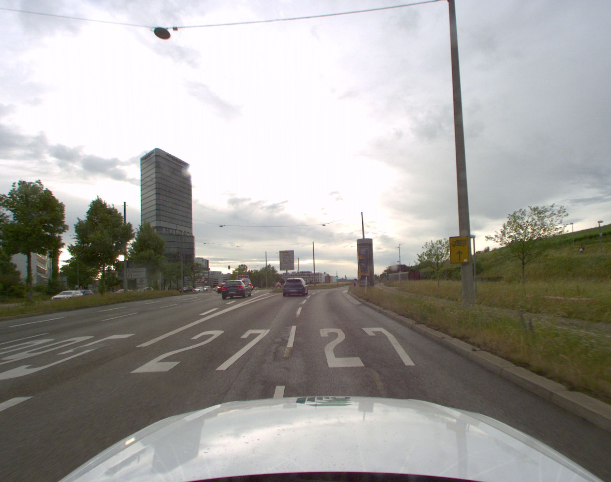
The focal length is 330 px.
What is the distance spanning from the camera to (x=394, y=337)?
309 inches

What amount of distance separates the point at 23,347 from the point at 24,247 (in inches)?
651

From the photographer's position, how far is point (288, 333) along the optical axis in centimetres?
867

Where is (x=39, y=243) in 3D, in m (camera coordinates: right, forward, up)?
(-16.76, 21.74, -0.25)

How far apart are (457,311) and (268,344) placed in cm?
556

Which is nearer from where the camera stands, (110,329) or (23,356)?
(23,356)

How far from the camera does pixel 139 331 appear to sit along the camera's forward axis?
33.2 ft

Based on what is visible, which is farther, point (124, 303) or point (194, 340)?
point (124, 303)

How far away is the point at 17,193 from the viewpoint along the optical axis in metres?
21.9

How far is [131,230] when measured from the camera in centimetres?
3451

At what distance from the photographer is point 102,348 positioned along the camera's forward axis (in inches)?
298

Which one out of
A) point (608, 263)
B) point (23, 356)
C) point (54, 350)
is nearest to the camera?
point (23, 356)

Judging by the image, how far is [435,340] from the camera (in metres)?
7.19

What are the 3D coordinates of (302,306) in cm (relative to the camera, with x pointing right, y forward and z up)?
(-11, 1689, -336)

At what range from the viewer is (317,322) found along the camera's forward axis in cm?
1072

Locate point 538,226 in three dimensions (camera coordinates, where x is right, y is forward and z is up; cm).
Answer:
(1339, 1854, 80)

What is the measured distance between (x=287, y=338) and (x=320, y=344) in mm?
988

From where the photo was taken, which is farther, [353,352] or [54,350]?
[54,350]

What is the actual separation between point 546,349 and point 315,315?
8508 mm

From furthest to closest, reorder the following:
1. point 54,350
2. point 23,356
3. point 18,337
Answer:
point 18,337 → point 54,350 → point 23,356

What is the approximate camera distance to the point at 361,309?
14830mm

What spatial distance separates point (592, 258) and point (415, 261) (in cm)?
1714

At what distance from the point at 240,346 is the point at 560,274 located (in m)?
35.3
